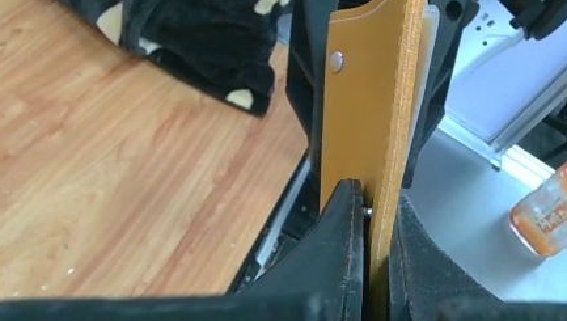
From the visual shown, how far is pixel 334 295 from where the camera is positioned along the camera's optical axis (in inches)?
3.11

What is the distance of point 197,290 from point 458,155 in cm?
51.3

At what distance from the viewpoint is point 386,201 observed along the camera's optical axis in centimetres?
10.9

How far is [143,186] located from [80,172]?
0.212 feet

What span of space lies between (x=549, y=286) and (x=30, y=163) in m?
0.713

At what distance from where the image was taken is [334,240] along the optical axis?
0.338 ft

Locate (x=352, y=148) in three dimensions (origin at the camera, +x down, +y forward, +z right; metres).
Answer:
(-0.003, 0.135, 0.017)

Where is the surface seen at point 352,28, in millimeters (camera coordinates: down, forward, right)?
(-32, 136, 17)

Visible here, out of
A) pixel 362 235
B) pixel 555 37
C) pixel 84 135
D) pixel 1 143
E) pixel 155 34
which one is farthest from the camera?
pixel 555 37

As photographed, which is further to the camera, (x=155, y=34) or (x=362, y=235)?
(x=155, y=34)

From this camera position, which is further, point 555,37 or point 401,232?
point 555,37

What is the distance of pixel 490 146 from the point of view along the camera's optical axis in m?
0.968

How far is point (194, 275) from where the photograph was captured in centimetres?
62.3

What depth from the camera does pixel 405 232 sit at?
106 mm

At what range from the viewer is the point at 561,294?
32.34 inches

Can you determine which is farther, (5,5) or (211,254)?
(5,5)

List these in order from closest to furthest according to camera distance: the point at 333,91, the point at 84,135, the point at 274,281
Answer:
the point at 274,281
the point at 333,91
the point at 84,135

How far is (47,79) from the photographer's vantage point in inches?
27.33

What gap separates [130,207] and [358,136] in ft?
1.785

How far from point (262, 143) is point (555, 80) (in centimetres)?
47.9

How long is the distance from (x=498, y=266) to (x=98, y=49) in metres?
0.624

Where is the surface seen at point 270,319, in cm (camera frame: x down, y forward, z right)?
(1.0, 3.6, -0.1)

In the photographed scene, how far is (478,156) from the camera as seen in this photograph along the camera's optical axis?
0.946 meters
